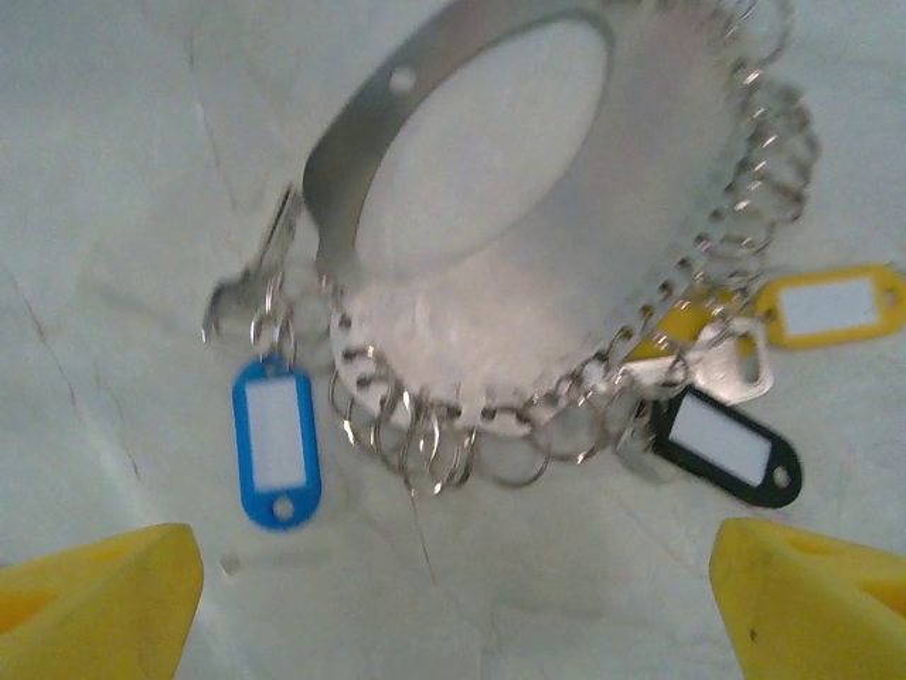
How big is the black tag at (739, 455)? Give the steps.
Real size ≈ 4.7 cm
Opposite edges: (653, 409), (800, 487)
Size in pixels = √((800 − 653)² + (487 − 409)²) = 166 px
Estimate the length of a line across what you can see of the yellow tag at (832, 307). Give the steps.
Real size ≈ 2.3 cm
Opposite edges: (827, 271), (837, 344)
Size in pixels = √((837 − 827)² + (344 − 271)²) = 74 px
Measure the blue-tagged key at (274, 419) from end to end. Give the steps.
Real size ≈ 4.9 cm
Opposite edges: (269, 356), (284, 528)
Size in pixels = √((284 − 269)² + (528 − 356)²) = 173 px
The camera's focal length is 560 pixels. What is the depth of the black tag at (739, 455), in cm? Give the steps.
Depth = focal length × real size / size in pixels = 560 × 4.7 / 166 = 15.9 cm
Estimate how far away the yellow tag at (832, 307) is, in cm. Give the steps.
Depth = focal length × real size / size in pixels = 560 × 2.3 / 74 = 17.4 cm
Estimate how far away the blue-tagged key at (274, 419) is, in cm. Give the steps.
Depth = focal length × real size / size in pixels = 560 × 4.9 / 173 = 15.9 cm
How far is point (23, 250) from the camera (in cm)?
16.7
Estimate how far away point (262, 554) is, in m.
0.152
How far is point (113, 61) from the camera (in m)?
0.180
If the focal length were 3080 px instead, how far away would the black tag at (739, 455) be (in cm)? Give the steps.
Depth = focal length × real size / size in pixels = 3080 × 4.7 / 166 = 87.2 cm
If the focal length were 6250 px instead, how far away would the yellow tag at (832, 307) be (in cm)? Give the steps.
Depth = focal length × real size / size in pixels = 6250 × 2.3 / 74 = 194.3 cm
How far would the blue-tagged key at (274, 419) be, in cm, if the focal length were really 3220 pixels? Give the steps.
Depth = focal length × real size / size in pixels = 3220 × 4.9 / 173 = 91.2 cm
